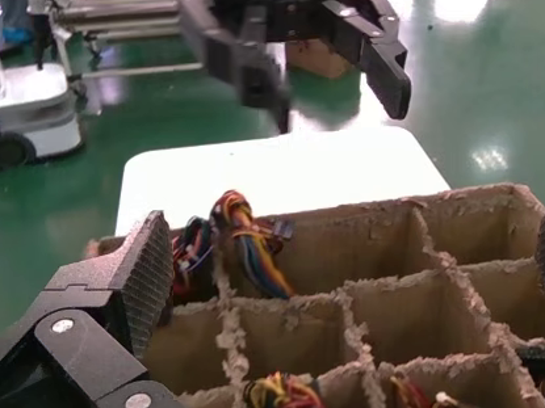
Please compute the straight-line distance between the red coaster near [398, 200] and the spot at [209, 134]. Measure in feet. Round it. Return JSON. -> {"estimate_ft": null}
